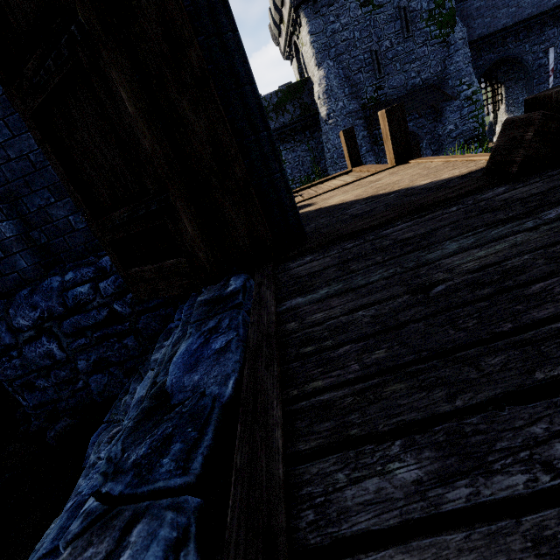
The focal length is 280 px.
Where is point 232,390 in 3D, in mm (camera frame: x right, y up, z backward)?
(-227, -527, -1333)

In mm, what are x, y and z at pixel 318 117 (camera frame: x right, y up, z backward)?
(3158, 13469, -23234)

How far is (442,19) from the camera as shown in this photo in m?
19.0

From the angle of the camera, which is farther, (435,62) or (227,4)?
(435,62)

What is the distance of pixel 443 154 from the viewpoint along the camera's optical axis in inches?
864

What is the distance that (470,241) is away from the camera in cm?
166

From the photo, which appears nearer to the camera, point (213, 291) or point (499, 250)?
point (499, 250)

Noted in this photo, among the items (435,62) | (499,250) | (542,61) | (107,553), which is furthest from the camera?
(542,61)

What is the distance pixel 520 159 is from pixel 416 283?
1825mm

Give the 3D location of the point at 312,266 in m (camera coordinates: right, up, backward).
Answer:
(0.26, 0.11, -2.20)

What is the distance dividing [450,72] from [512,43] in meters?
8.01

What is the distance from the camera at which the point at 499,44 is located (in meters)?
22.4

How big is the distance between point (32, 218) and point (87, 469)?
297 cm

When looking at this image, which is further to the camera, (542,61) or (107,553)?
(542,61)

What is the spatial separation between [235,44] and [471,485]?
113 inches

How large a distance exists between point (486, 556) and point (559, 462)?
0.27m

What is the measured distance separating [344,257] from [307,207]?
266 centimetres

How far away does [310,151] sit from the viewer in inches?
964

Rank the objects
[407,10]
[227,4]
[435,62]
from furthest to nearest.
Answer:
[435,62] > [407,10] > [227,4]

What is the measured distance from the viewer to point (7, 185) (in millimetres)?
3311

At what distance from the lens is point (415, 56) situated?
19703 millimetres

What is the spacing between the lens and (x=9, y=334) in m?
3.32

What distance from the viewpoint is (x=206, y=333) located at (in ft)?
6.01
